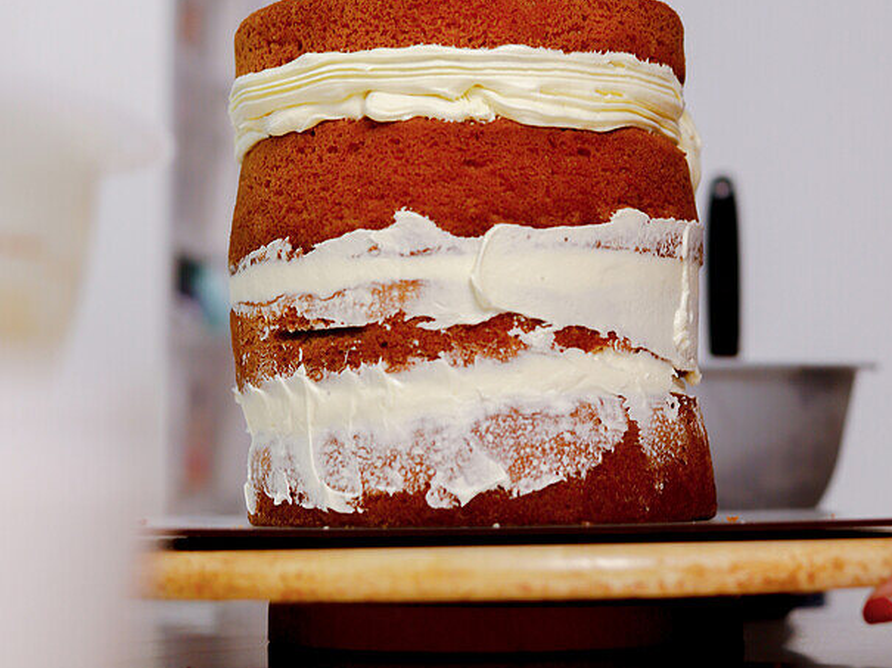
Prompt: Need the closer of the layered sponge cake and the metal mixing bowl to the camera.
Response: the layered sponge cake

